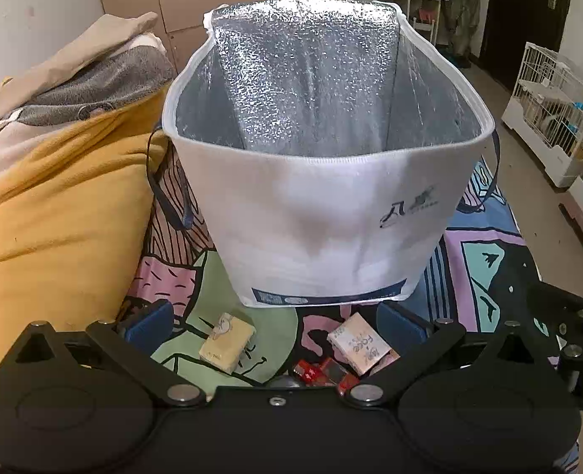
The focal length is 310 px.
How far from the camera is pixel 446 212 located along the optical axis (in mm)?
275

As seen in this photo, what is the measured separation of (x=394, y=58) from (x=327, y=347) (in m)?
0.414

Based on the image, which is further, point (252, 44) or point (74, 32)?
point (74, 32)

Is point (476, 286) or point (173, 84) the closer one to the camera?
point (173, 84)

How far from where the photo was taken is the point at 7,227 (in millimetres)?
294

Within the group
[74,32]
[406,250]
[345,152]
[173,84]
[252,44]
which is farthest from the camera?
[74,32]

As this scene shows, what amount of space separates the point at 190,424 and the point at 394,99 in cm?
46.9

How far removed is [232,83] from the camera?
0.400m

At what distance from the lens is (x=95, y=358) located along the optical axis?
7.7 cm

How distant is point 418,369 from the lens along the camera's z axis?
0.072 m

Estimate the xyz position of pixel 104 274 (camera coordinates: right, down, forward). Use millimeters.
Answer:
(-257, 55, 376)

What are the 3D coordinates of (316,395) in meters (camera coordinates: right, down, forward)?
(0.006, 0.035, 0.063)

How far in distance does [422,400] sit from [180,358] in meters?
0.427

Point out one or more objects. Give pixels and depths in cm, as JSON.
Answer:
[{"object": "red packet", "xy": [327, 370], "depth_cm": 40.0}, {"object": "yellow blanket", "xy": [27, 234], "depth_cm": 30.8}, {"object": "white insulated bag", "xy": [320, 222], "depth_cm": 23.8}, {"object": "yellow tissue pack", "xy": [226, 341], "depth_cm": 40.7}]

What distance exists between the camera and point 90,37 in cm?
44.8

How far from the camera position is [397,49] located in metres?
0.352

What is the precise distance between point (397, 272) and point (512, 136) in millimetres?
1866

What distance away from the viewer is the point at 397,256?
314 mm
